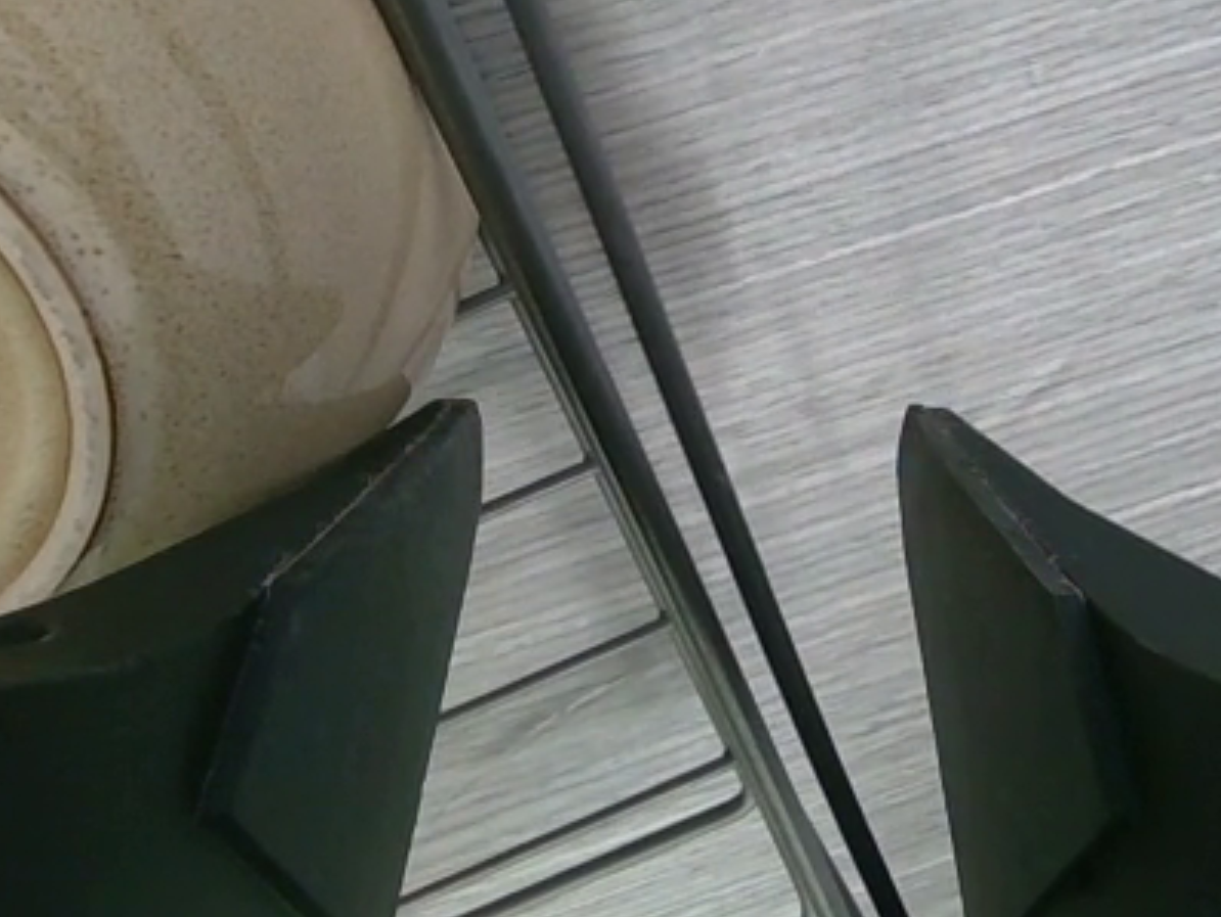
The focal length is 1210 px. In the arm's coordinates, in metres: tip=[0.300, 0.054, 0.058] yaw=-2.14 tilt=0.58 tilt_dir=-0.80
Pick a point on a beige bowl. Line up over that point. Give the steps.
Beige bowl: at (96, 222)
Going straight down, the gripper lands at: (638, 312)
Offset right in the picture ≈ -0.051 m
Offset up in the picture ≈ 0.039 m
Picture right, in the arm's axes = (cos(yaw), sin(yaw)) = (cos(-2.14), sin(-2.14)) = (-0.539, -0.842)
Picture up, in the arm's axes = (-sin(yaw), cos(yaw)) = (0.842, -0.539)
Move = offset right * picture right + offset up * picture up = -0.051 * (-0.539, -0.842) + 0.039 * (0.842, -0.539) = (0.060, 0.022) m
Target = tip + move = (0.300, 0.054) + (0.060, 0.022) = (0.360, 0.076) m
Length of the move = sqrt(0.060^2 + 0.022^2) = 0.064 m
Lined up before moving (within 0.02 m)? 0.064 >= 0.02, so no
